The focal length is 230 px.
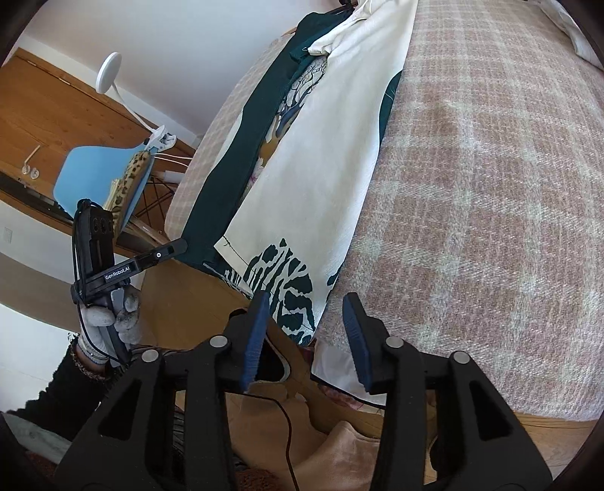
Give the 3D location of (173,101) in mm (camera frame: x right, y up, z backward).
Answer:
(-771, 816, -1053)

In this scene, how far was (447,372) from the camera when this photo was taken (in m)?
0.062

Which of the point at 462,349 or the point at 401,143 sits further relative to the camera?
the point at 401,143

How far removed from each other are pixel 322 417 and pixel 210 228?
494mm

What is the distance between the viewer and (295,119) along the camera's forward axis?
23.2 centimetres

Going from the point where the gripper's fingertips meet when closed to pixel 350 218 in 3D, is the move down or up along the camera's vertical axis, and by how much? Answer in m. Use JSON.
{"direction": "up", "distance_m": 0.050}

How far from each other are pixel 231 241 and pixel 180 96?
1273 millimetres

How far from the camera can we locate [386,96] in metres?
0.160

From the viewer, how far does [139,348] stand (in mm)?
237

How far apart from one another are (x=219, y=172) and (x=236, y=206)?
0.089 metres

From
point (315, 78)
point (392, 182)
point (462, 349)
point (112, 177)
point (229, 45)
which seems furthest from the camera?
point (112, 177)

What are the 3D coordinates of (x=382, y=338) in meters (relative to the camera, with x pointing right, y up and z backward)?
(0.030, -0.038, -0.081)

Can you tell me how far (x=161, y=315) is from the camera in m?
1.087

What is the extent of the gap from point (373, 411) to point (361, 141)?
0.506 meters

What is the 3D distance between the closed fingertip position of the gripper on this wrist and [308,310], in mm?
20

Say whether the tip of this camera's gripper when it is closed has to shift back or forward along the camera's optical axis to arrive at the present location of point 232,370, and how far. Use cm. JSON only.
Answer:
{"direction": "back", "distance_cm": 6.1}

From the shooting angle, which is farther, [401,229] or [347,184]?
[347,184]

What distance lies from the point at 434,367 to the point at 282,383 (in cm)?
58.1

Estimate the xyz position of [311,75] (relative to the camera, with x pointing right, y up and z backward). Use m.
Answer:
(0.009, 0.209, -0.247)

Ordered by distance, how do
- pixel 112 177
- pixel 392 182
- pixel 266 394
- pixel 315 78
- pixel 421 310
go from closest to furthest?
pixel 421 310 < pixel 392 182 < pixel 315 78 < pixel 266 394 < pixel 112 177

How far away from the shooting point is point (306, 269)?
156 millimetres

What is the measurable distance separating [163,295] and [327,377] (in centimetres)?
107.5

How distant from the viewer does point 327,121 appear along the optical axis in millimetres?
193

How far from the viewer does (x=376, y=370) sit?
67 mm

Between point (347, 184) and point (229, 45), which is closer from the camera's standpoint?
point (347, 184)

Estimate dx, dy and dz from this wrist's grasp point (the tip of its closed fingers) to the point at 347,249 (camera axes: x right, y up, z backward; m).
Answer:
(0.026, 0.030, -0.015)

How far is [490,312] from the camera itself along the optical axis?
0.084 meters
